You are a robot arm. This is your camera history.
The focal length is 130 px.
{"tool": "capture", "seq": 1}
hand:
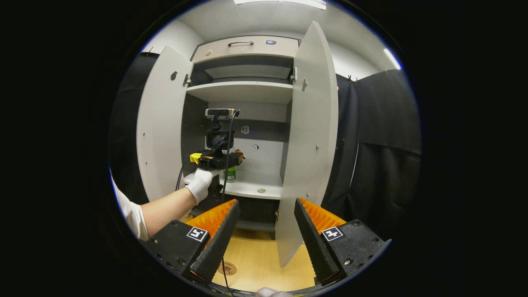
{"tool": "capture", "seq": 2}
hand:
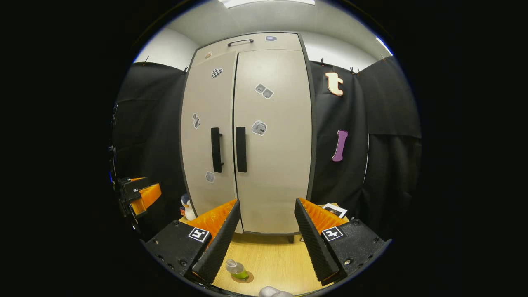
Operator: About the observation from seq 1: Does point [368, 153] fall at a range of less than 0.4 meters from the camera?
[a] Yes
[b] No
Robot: b
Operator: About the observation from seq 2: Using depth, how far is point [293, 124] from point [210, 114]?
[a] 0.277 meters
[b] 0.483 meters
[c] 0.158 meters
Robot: a
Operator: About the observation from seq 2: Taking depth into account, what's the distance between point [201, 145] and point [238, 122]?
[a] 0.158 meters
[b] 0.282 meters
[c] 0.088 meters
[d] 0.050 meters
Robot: a
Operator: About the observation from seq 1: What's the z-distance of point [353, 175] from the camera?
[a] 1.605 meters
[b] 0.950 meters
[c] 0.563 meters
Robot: b
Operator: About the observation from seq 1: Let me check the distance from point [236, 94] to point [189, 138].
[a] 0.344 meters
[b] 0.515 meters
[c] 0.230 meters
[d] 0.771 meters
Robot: a
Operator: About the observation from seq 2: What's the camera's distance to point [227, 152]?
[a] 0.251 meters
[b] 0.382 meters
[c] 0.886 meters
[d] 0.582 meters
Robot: b
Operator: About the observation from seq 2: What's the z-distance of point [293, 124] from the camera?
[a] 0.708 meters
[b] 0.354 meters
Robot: b
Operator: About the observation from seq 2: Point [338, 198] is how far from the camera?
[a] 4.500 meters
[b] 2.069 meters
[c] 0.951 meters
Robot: c
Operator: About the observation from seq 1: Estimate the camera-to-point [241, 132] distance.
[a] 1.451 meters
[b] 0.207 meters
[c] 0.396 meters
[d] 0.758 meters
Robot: d
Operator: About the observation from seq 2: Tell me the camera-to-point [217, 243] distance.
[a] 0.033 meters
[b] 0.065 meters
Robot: b
